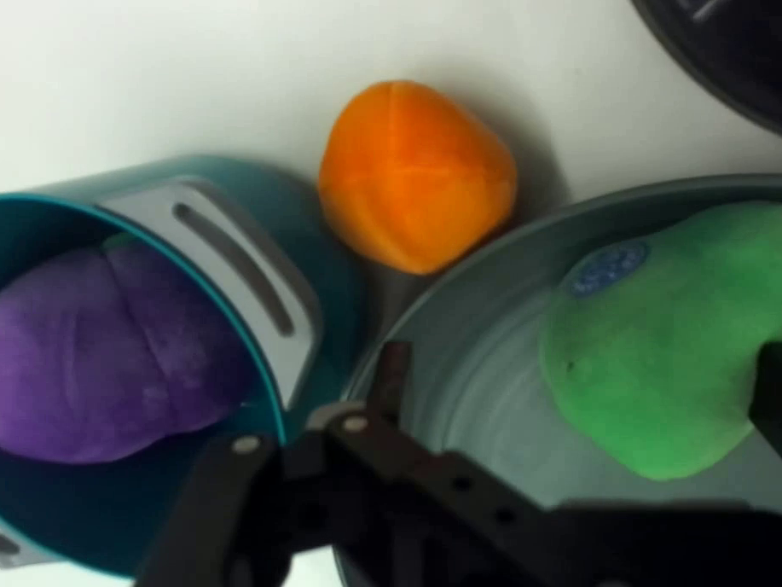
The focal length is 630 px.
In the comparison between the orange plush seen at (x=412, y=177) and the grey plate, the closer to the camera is the orange plush.
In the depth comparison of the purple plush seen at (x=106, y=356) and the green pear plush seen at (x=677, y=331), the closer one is the green pear plush.
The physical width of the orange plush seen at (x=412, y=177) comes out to 53 millimeters.
